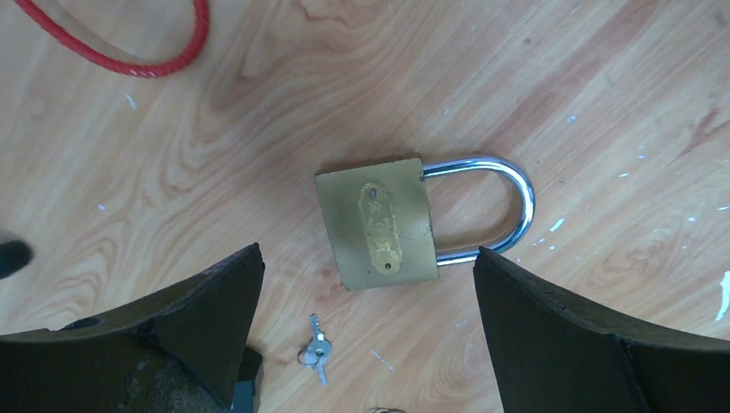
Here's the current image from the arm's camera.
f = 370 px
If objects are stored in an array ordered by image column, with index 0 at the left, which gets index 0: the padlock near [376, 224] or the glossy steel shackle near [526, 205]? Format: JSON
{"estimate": "the padlock"}

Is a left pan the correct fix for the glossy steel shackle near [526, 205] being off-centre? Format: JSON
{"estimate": "no"}

